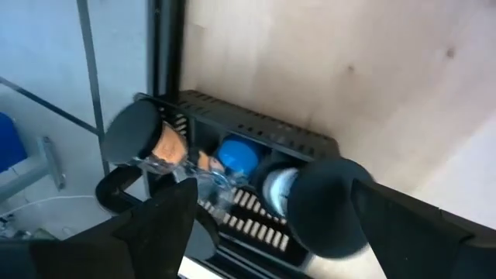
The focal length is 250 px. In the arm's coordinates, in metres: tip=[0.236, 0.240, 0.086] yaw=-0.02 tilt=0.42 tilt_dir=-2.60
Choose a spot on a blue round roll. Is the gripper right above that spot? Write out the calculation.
Blue round roll: at (236, 155)
Going straight down, the gripper lands at: (308, 104)
Error right in the picture ≈ -0.040 m
Error up in the picture ≈ -0.028 m
Picture right, in the arm's axes = (cos(yaw), sin(yaw)) = (cos(-0.02), sin(-0.02)) = (1.000, -0.020)
Picture up, in the arm's axes = (-sin(yaw), cos(yaw)) = (0.020, 1.000)
Move = error right · picture right + error up · picture up = -0.040 · (1.000, -0.020) + (-0.028) · (0.020, 1.000) = (-0.041, -0.027) m
Target = tip + move = (0.236, 0.240) + (-0.041, -0.027) = (0.195, 0.213) m
Length of the move = √((-0.041)² + (-0.027)²) = 0.049 m
Lined up (within 0.02 m)? 0.049 ≥ 0.02, so no
